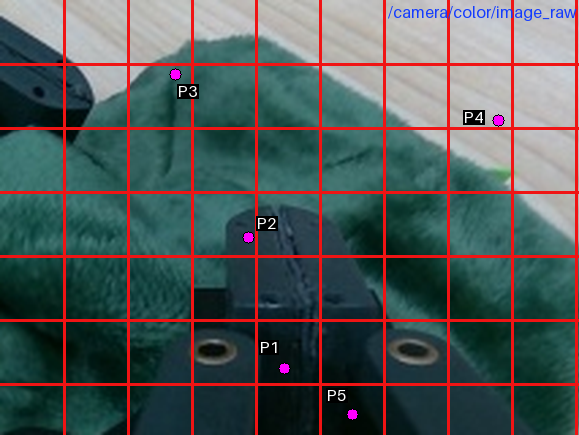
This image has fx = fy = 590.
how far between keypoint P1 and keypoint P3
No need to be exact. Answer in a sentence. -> Between keypoint P1 and keypoint P3, the distance is 121 millimeters.
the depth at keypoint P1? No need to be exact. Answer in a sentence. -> Keypoint P1 appears at a camera distance of 78 millimeters.
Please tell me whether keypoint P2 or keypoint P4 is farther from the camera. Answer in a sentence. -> Ranking keypoint P2 and keypoint P4 by depth, the farther comes out as keypoint P4.
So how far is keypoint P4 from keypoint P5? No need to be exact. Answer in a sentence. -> Taking depth into account, keypoint P4 and keypoint P5 are 165 millimeters apart.
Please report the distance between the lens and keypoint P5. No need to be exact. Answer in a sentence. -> From the look of it, keypoint P5 is 78 millimeters from the camera.
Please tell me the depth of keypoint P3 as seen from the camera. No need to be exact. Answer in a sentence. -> The depth at keypoint P3 is 176 millimeters.
